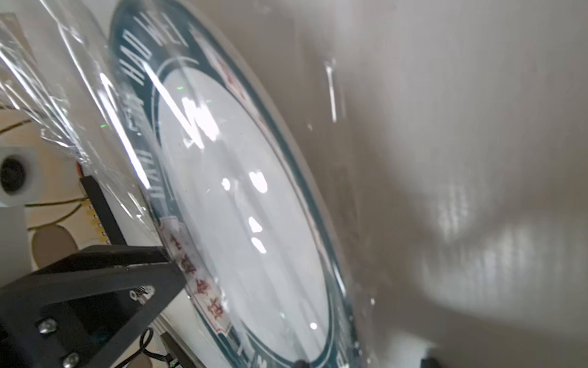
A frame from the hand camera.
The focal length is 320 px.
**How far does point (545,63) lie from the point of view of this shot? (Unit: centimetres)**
I'd estimate 4.2 cm.

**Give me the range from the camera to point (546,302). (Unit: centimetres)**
5.4 cm or so.

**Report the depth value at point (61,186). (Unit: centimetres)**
The depth is 66.8 cm.

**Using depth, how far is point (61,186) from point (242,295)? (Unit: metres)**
My estimate is 0.632 m.

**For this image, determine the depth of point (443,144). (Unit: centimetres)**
5.9 cm.

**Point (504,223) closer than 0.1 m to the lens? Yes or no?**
yes

